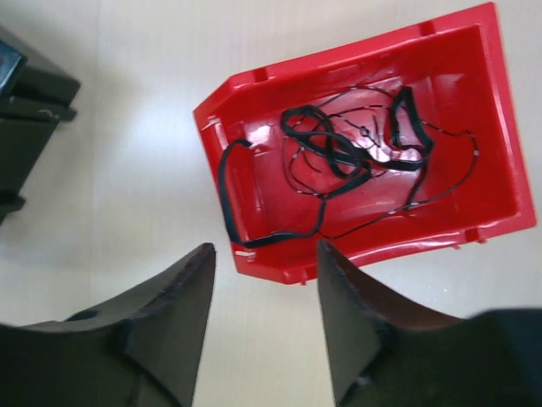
From the lens, the spot at 350,130 is about 0.259m away.
The camera sees the spot at 365,120 at a depth of 0.257m.
Between the spot at 357,226 and the spot at 485,119, the lens is nearest to the spot at 485,119.
distance from the spot at 76,60 to the spot at 7,189 is roughly 0.115m
The distance from the camera to the spot at 7,189 is 0.275m.
In camera coordinates, the spot at 301,210 has a depth of 0.272m.
The photo places the spot at 76,60 at a depth of 0.277m.
Taking depth into account, the spot at 350,130 and the spot at 365,120 are 0.013m apart.
